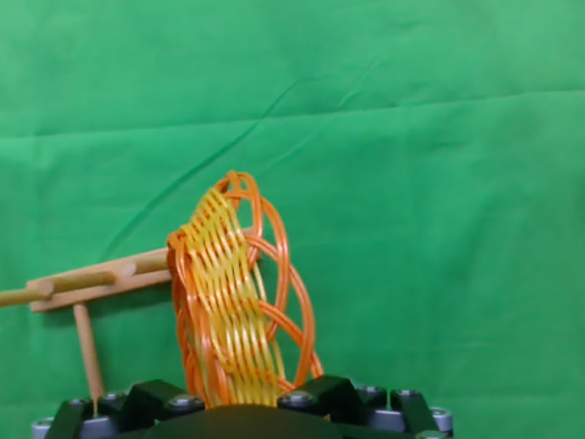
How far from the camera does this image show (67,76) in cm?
40.0

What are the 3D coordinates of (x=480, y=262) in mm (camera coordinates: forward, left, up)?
(375, -115, -26)

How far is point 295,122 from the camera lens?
0.387 metres

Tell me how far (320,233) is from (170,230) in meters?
0.099

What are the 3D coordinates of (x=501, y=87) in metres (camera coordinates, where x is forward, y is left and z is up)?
(0.378, -0.128, 0.081)

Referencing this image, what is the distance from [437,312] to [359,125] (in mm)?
127

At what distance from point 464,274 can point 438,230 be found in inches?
1.21

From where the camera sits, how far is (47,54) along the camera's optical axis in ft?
1.317

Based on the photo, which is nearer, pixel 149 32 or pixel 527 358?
pixel 527 358

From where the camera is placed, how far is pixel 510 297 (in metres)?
0.373

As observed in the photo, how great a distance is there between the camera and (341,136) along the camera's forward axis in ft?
1.261

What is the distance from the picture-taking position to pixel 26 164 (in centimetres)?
39.9

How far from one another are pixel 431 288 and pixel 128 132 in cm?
22.3

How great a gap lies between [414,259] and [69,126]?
0.246 metres

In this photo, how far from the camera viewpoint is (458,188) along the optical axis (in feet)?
1.238

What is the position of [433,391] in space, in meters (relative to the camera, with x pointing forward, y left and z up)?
(0.374, -0.086, -0.106)

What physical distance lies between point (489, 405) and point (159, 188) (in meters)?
0.248

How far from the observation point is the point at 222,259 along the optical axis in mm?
231

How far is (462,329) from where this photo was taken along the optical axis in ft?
1.228
